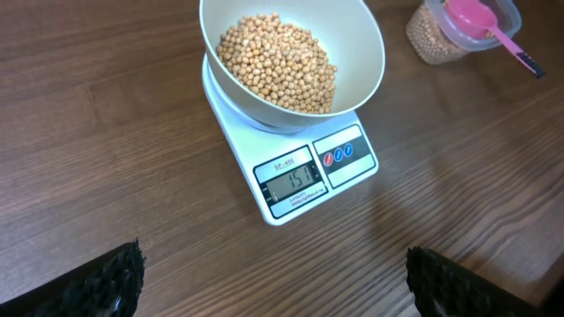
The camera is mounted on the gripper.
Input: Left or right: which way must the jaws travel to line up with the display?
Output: right
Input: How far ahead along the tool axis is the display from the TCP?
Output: 18.1 cm
